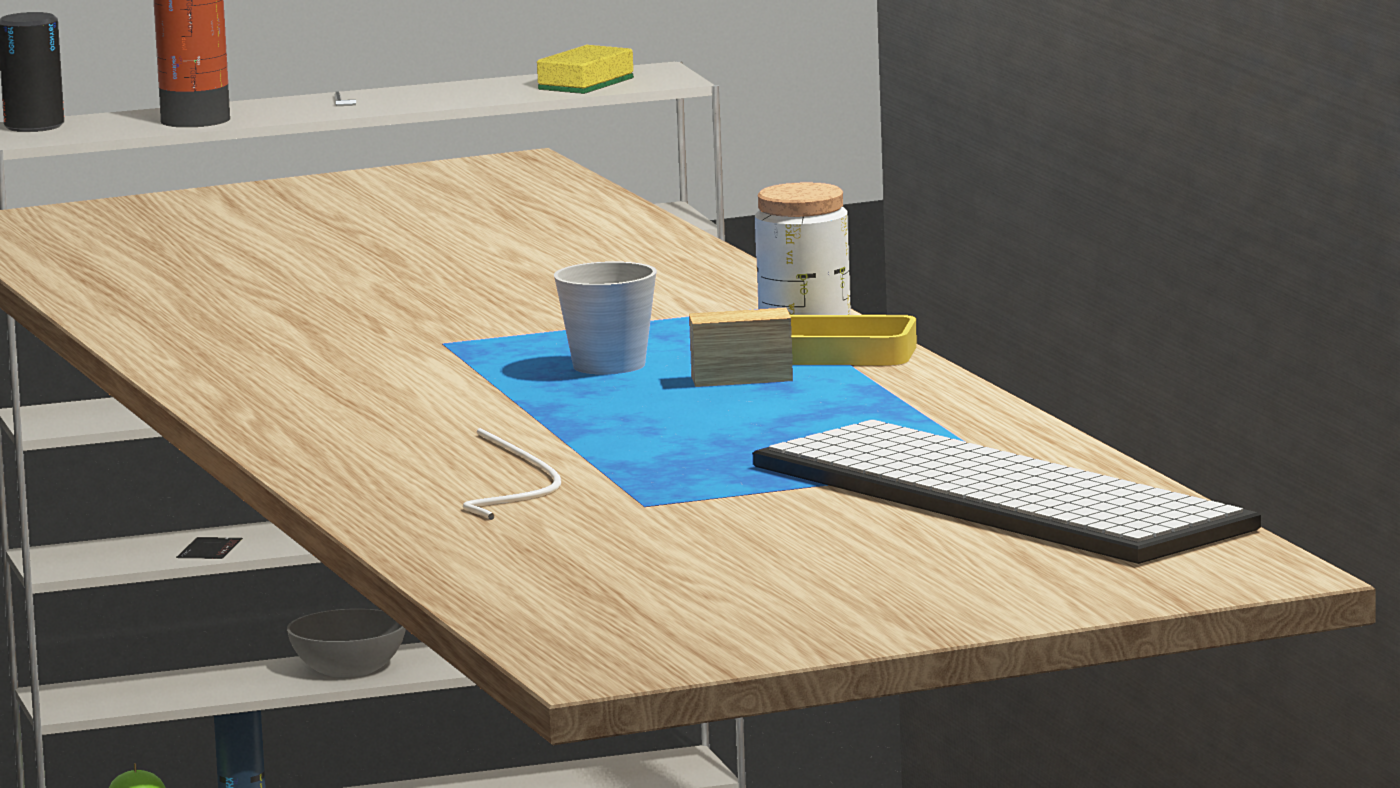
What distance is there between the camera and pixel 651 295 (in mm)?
5304

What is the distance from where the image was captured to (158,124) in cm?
685.6

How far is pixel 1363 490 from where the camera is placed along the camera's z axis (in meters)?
5.41

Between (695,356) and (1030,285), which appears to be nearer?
(695,356)

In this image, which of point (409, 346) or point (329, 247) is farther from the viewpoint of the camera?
point (329, 247)

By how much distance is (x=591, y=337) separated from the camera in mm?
5291

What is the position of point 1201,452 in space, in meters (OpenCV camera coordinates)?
(0.456, 0.053, 5.723)

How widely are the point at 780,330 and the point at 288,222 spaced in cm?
84.0

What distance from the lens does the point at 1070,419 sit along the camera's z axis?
6000mm

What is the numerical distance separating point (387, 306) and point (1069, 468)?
0.92m

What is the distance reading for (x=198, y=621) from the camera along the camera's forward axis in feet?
25.98

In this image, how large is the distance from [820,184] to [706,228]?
61.57 inches

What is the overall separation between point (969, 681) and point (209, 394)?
102.9cm

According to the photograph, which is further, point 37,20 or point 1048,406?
point 37,20

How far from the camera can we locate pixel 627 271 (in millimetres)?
5347

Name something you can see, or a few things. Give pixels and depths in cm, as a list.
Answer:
- jar (802, 249): 537.6 cm

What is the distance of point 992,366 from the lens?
616.7cm

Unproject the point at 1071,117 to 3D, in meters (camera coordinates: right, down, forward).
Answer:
(0.349, -0.260, 5.910)
